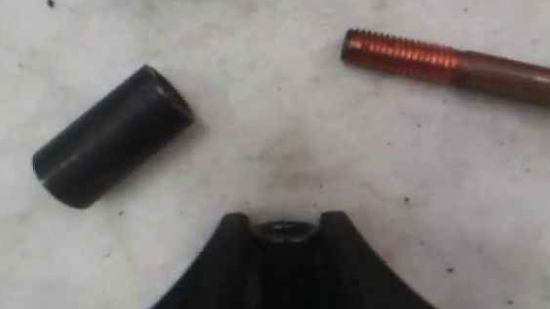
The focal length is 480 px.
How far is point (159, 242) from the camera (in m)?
0.114
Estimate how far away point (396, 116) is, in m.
0.109
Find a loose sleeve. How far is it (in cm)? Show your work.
Position in the image: (112, 138)
Edges: (87, 110), (134, 168)
Size in pixels = √((134 − 87)² + (168 − 110)²) = 75 px
True size ≈ 1.6 cm
Distance from the camera = focal length × true size ÷ size in pixels = 480 × 1.6 ÷ 75 = 10.2 cm
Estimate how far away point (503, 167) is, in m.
0.108
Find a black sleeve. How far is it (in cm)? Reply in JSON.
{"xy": [283, 279], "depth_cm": 10.3}
